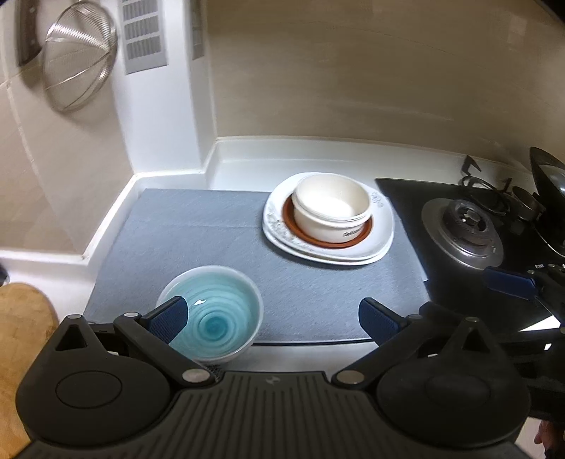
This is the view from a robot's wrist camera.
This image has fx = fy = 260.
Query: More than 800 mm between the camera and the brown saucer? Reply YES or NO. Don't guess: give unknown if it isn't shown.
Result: NO
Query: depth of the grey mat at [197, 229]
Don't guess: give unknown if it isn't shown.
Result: 423 mm
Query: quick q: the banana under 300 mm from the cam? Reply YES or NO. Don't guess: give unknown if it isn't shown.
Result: unknown
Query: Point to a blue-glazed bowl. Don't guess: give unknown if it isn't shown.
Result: [215, 314]
